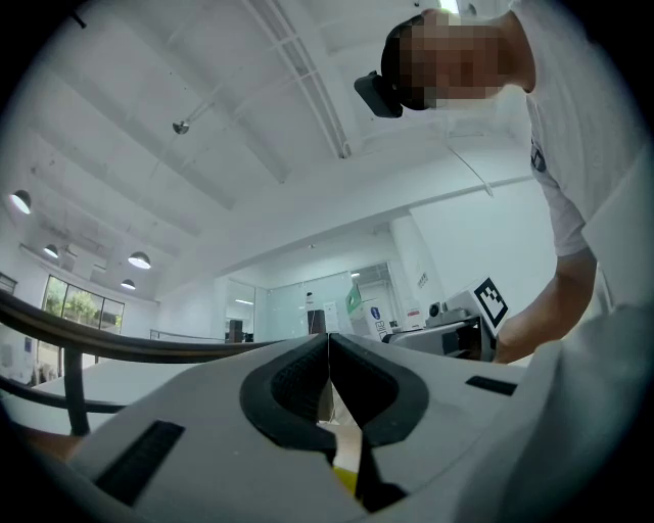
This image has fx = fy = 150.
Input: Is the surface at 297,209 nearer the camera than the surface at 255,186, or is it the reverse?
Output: the surface at 297,209
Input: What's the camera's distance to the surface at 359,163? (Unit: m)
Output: around 2.43 metres
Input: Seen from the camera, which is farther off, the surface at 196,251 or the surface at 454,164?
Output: the surface at 196,251
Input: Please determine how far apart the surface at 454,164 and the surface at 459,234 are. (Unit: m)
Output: around 1.26 metres
